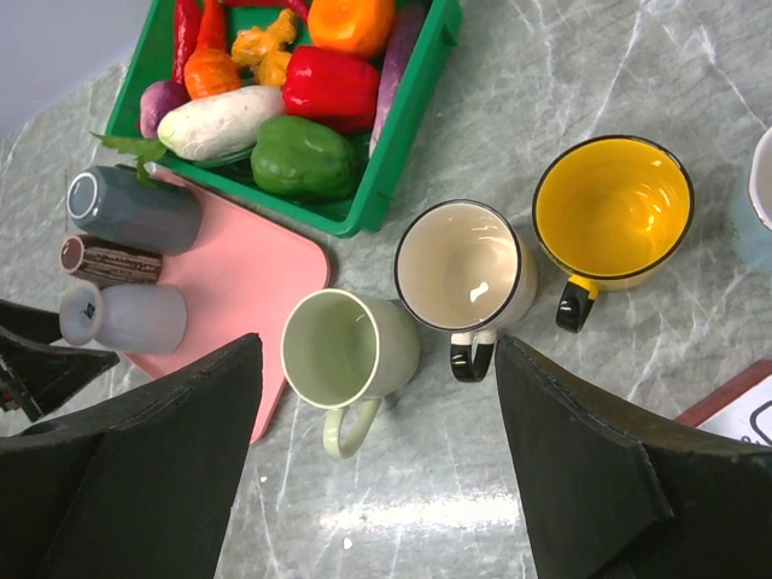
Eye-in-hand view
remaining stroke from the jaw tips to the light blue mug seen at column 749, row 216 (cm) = 9.9
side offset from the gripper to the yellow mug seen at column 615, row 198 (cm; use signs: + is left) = -16.6
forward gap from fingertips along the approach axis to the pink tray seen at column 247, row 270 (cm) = 25.4
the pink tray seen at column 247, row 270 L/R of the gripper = left
